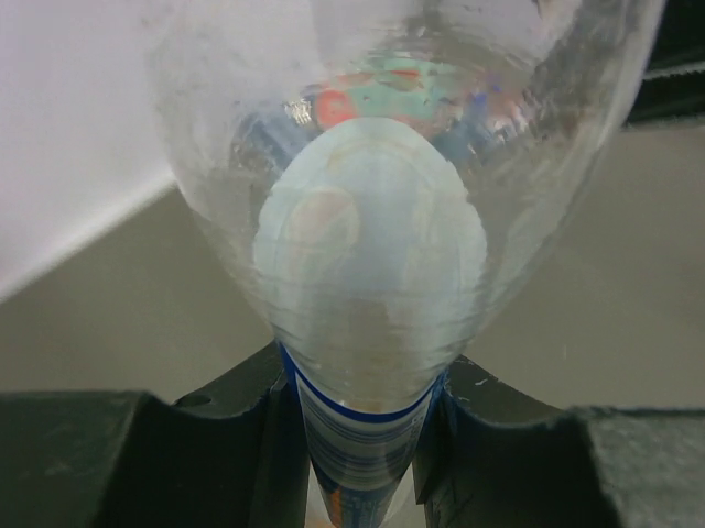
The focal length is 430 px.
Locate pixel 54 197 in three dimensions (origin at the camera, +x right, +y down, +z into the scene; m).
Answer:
(-0.414, -0.092, 0.580)

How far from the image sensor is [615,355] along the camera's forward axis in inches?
18.25

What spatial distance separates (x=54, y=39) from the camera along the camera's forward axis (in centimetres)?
48.5

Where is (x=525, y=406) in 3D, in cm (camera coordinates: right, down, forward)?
(2.9, 2.4, 7.4)

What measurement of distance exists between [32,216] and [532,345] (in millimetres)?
659

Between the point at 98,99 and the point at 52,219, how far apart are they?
0.594ft

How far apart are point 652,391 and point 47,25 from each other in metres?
0.763

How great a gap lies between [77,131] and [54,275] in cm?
19.8

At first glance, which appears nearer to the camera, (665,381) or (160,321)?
(665,381)

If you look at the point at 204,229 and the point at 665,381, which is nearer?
the point at 665,381

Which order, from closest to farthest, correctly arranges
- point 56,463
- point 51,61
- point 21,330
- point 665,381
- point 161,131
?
point 56,463 < point 665,381 < point 51,61 < point 21,330 < point 161,131

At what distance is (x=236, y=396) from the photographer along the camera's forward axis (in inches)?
2.91

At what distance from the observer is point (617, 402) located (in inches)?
17.20

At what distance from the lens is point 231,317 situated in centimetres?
52.6

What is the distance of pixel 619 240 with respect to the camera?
545 mm

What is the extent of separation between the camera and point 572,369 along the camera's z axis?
45.9 cm

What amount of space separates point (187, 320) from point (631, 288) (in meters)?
0.537

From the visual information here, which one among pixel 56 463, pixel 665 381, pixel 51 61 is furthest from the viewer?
pixel 51 61

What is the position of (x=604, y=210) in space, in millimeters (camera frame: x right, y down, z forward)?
(331, -73, 575)

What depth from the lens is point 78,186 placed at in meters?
0.595

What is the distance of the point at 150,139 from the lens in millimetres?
632

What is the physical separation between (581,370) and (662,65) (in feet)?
1.171

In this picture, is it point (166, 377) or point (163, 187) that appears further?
point (163, 187)
